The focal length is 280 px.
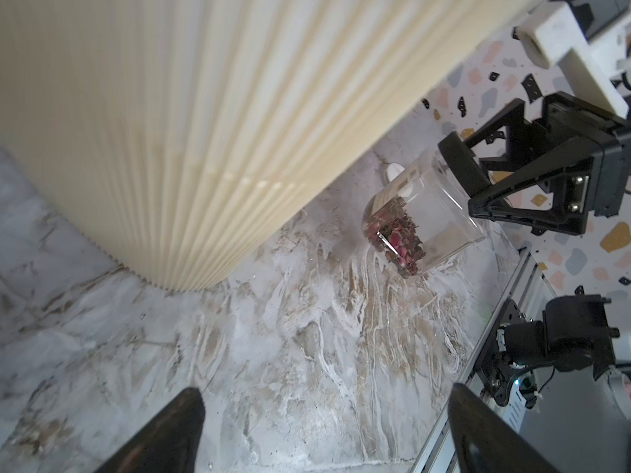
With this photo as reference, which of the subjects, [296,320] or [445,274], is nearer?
[296,320]

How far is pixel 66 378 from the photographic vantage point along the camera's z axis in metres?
0.20

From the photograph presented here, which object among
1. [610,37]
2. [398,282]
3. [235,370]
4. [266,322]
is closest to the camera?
[610,37]

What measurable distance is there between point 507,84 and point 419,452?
672 millimetres

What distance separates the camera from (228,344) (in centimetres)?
26.2

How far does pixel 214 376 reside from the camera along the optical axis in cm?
24.7

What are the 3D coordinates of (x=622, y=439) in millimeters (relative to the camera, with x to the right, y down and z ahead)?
(680, 419, 575)

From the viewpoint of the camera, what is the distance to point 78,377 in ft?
0.68

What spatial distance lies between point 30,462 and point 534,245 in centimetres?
86.4

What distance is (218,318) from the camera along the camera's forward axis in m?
0.27

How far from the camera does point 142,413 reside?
0.21m

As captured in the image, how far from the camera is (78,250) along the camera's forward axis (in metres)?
0.23

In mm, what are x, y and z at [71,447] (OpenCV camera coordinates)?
(-165, 133, 191)

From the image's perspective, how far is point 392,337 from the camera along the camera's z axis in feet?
1.19

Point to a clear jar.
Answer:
(424, 216)

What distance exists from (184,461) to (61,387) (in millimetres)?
183

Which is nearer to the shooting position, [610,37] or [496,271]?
[610,37]

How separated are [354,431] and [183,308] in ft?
0.69
